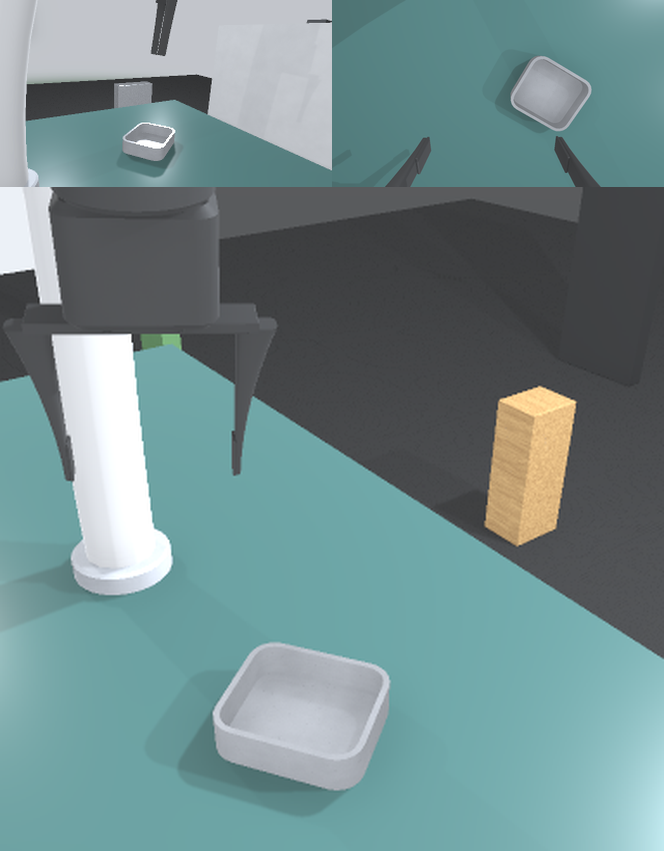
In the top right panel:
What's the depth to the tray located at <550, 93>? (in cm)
35.0 cm
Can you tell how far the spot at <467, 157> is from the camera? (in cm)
38.6 cm
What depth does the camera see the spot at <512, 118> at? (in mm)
366 mm
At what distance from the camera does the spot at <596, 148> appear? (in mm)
372 mm
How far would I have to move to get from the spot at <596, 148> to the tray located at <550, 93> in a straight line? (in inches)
5.5 in
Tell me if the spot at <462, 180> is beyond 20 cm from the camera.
Yes
